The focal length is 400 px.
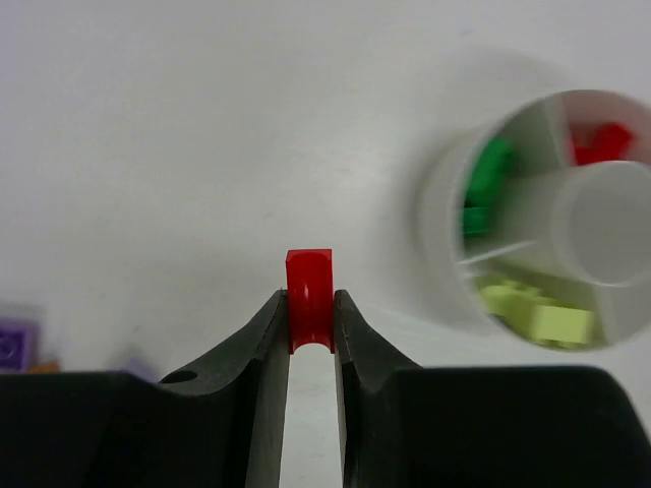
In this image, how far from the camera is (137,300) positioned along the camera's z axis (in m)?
0.30

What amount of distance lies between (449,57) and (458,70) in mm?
12

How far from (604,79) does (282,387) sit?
0.35 metres

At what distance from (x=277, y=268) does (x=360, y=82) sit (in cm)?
15.5

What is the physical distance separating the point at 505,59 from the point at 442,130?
74 millimetres

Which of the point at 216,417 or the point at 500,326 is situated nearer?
the point at 216,417

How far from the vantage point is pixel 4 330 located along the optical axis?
0.29 meters

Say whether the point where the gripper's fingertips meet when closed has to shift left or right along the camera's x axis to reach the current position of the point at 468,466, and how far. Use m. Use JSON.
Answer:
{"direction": "right", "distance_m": 0.016}

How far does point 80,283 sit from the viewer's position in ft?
0.98

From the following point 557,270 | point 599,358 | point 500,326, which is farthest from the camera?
point 599,358

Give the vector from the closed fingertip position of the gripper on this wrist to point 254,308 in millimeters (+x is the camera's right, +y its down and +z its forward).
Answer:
(-50, 28, 159)

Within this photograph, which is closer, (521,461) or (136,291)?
(521,461)

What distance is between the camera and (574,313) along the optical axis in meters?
0.23

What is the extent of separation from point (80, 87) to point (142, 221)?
0.11 metres

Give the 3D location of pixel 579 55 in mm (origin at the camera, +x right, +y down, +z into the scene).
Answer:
(198, -151, 313)

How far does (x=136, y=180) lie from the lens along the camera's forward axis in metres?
0.30

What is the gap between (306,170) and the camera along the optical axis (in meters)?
0.30

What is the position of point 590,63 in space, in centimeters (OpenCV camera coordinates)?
(20.8, -14.5, 31.4)

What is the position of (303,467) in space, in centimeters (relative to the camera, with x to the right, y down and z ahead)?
(-1.9, 17.5, 31.8)

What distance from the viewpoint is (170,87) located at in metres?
0.29

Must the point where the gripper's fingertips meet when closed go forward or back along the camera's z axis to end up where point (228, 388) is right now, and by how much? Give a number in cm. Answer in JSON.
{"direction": "back", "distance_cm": 8.7}

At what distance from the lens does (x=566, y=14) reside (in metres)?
0.31

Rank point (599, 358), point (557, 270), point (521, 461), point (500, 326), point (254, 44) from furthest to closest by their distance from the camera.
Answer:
point (599, 358)
point (254, 44)
point (500, 326)
point (557, 270)
point (521, 461)

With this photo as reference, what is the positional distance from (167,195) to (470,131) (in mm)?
236

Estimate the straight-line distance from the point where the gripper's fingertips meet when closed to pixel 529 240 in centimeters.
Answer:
12.6

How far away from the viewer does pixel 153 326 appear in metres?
0.30

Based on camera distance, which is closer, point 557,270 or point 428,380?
point 428,380
